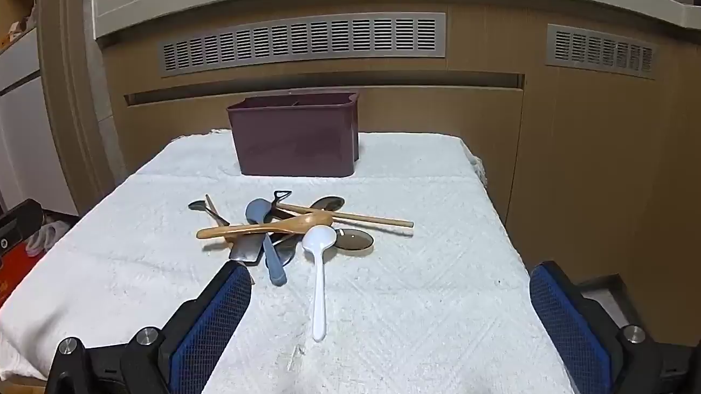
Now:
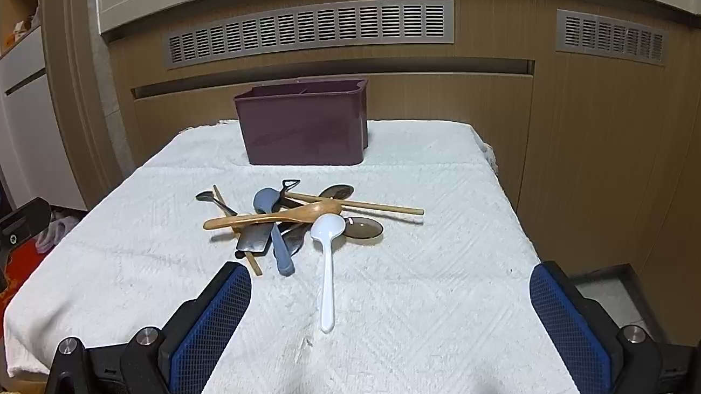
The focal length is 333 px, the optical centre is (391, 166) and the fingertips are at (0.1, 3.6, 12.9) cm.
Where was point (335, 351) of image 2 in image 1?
[327, 359]
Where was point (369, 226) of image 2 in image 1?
[359, 237]
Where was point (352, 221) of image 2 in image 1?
[343, 232]
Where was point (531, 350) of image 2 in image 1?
[519, 359]
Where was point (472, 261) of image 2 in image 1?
[460, 273]
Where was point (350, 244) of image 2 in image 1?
[340, 255]
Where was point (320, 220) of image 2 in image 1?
[312, 231]
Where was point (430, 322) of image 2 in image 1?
[420, 332]
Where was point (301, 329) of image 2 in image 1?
[293, 337]
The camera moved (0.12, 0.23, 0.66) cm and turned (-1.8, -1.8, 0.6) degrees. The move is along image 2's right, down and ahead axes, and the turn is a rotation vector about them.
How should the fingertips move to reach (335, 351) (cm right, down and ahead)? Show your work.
Same point in image 1: (327, 359)
Lens distortion: too large to triangulate
Depth by eye ~ 20.3 cm
Right of the camera ~ -3.8 cm
Down from the camera ~ 12.9 cm
From the fingertips = (right, down, depth) - fingertips = (-3.8, 12.9, 20.3) - (0.1, 3.6, 12.9) = (-3.9, 9.3, 7.4) cm
If I closed now, would that point be between the fingertips? no
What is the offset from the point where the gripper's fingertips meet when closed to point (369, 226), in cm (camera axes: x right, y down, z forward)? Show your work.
Same point in image 1: (359, 237)
Lens distortion: small
Without the rotation = (359, 237) rotated by (1.8, 1.8, -0.6) degrees = (370, 226)
Parallax in x = 370 - 369 = 1 px, too small to triangulate
Depth by eye ~ 31.8 cm
Right of the camera = (x - centre x) * depth / focal length = (369 - 391) * 31.8 / 333 = -2.1 cm
Down from the camera = (y - centre y) * depth / focal length = (226 - 166) * 31.8 / 333 = 5.7 cm
From the fingertips = (right, down, depth) - fingertips = (-2.1, 5.7, 31.8) - (0.1, 3.6, 12.9) = (-2.2, 2.1, 18.9) cm
If I closed now, would that point be between the fingertips? no
